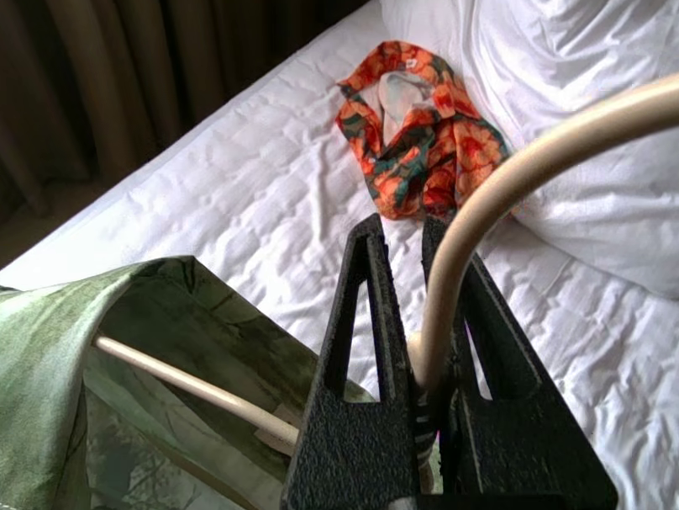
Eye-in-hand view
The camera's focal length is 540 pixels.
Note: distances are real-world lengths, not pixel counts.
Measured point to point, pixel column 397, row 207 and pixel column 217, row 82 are 104.7 centimetres apart.
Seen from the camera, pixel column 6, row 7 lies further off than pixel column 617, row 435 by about 67.5 centimetres.
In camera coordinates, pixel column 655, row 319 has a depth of 81.7 centimetres.
